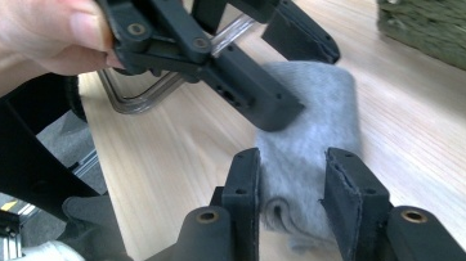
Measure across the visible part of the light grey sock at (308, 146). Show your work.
Real span ≈ 8.0 cm
Opposite edges: (308, 62), (308, 248)
Span in the image = 248 - 62 = 186 px
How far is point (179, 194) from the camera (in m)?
0.167
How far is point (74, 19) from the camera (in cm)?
10.2
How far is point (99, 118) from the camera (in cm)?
23.5
